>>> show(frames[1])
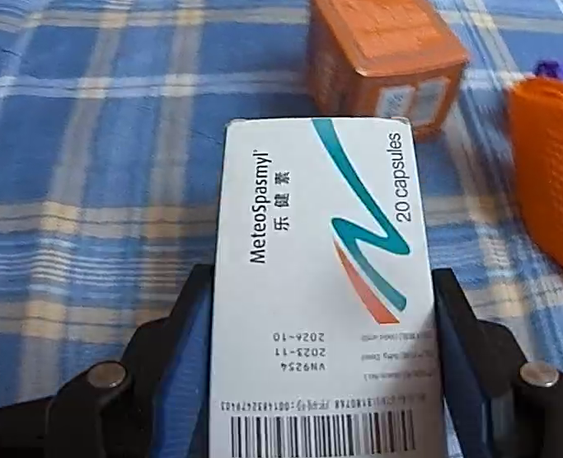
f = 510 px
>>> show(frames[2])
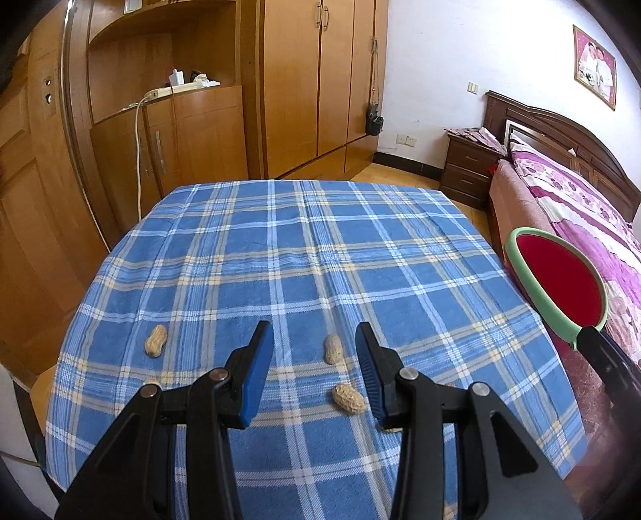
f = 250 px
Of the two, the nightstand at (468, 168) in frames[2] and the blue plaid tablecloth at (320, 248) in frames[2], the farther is the nightstand.
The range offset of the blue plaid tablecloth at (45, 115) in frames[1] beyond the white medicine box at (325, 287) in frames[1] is 8.3 cm.
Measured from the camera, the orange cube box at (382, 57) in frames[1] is 15.4 cm away.
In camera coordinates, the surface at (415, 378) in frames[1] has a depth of 10.0 cm.
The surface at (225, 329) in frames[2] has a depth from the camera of 21.0 cm.
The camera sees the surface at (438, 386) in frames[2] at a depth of 6.6 cm.
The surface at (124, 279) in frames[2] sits 24.2 cm from the camera.
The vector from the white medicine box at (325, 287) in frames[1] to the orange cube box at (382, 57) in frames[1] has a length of 8.4 cm.
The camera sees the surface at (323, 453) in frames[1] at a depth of 9.5 cm.
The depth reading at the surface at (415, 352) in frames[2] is 19.8 cm.
